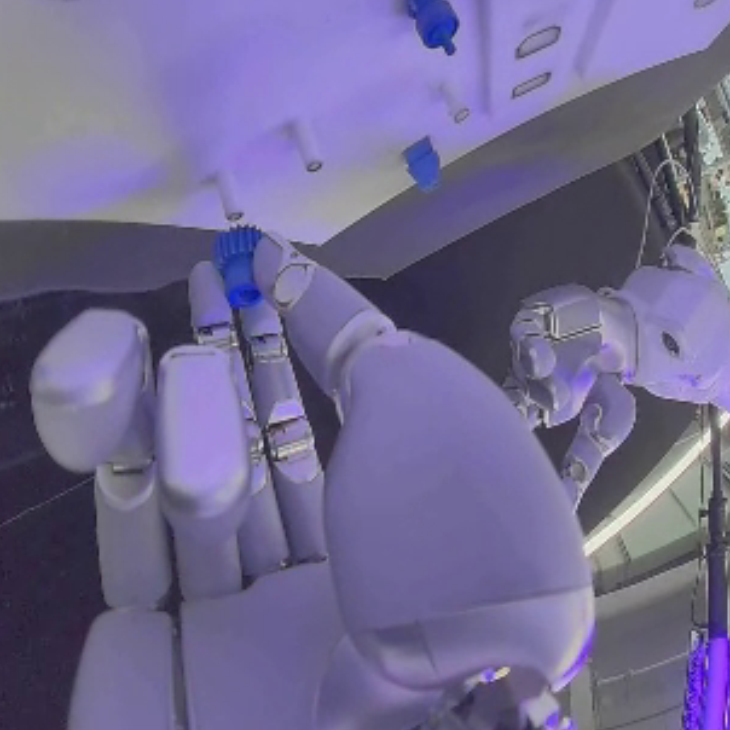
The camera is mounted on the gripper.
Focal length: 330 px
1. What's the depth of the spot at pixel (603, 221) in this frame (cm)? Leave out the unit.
56.8
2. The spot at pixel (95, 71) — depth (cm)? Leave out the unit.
5.4
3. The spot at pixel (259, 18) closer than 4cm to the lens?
No.
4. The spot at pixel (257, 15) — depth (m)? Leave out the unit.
0.069
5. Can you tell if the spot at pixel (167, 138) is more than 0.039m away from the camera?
Yes.
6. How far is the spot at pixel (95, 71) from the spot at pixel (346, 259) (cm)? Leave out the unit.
36.4
